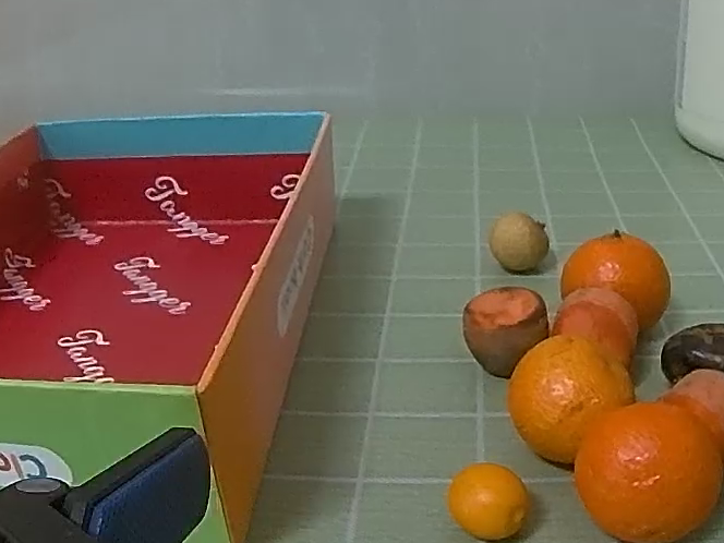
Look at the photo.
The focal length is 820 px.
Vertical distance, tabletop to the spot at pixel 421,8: 7.6 centimeters
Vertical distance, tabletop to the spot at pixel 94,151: 4.4 centimeters
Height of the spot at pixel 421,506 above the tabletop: 0.0 centimeters
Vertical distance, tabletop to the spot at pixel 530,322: 2.3 centimeters
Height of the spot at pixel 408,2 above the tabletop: 8.2 centimeters
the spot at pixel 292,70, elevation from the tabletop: 3.1 centimeters
